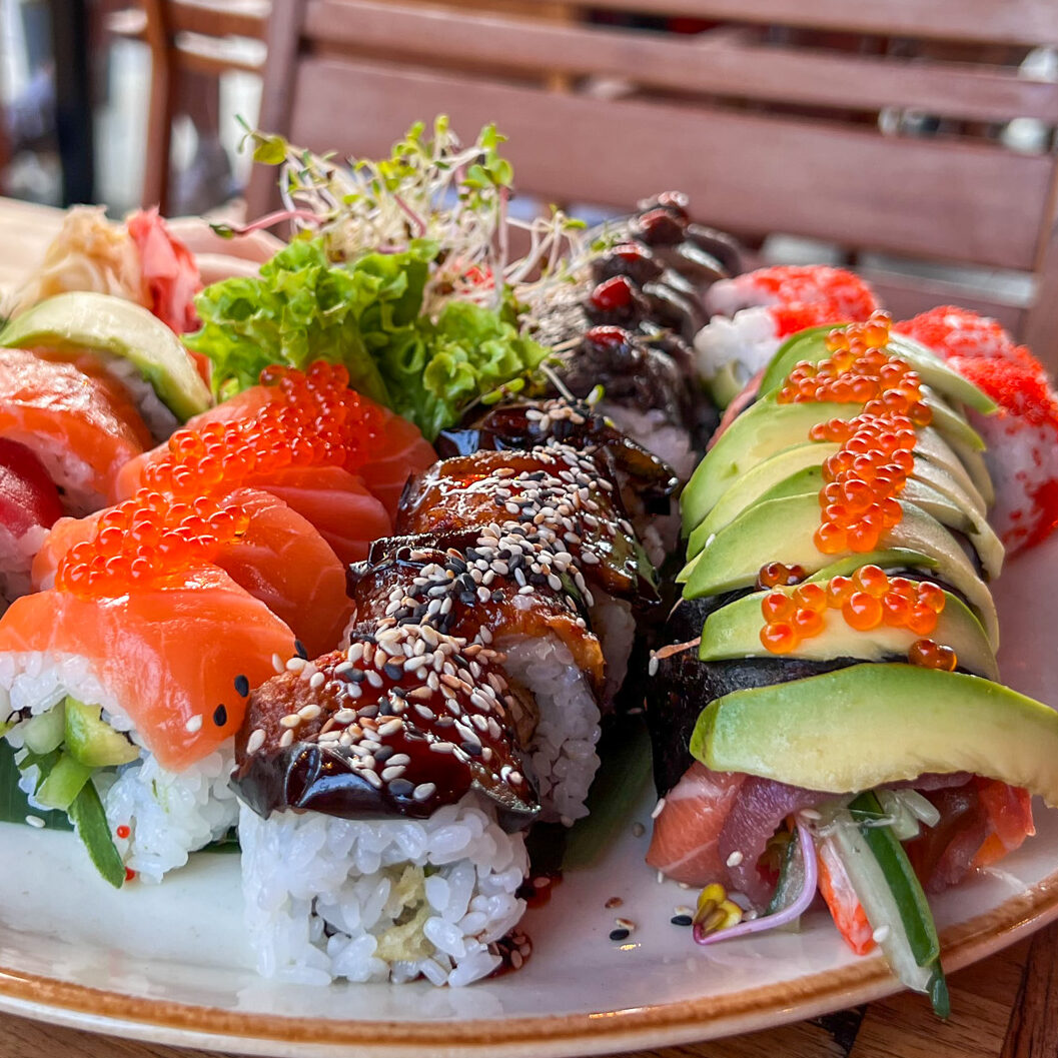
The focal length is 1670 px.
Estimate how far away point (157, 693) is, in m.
0.30
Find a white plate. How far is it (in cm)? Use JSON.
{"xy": [182, 930], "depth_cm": 29.3}
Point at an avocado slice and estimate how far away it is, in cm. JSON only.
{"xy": [892, 731], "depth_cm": 27.1}
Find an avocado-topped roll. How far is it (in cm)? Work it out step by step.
Location: (845, 658)
Endpoints: (845, 326), (845, 936)
Apparent size = 936 - 326 = 610 px
True size ≈ 10.6 cm
Depth = focal length * true size / apparent size = 1670 * 10.6 / 610 = 29.0 cm
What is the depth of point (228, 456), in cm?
36.5
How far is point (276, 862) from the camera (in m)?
0.28
